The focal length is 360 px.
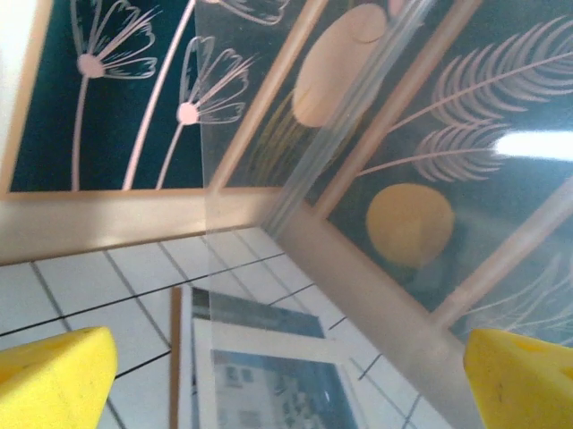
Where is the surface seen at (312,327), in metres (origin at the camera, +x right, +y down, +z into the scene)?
(0.053, 0.211, 0.673)

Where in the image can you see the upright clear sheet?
[260,134]

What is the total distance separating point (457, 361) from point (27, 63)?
0.816 m

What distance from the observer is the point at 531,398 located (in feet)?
0.233

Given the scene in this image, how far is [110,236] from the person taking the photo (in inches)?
21.56

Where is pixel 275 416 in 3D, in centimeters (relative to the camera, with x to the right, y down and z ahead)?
(-1.3, 27.1, 47.7)

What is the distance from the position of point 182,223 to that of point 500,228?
57.0 cm

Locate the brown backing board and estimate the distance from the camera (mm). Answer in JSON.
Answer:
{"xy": [175, 357], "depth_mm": 467}

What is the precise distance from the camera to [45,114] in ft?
1.191

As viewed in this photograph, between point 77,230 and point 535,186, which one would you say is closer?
point 77,230

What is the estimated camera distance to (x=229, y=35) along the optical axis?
0.457 metres

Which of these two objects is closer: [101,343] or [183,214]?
[101,343]

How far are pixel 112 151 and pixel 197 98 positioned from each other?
0.440ft

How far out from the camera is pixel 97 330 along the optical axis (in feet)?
0.287

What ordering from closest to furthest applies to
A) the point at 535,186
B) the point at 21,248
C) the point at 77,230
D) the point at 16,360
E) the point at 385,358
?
the point at 16,360 → the point at 21,248 → the point at 77,230 → the point at 535,186 → the point at 385,358

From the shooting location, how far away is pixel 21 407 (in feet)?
0.207

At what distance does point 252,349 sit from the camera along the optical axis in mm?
550

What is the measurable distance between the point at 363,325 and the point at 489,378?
71.8 cm

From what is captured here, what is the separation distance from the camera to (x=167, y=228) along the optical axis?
637mm
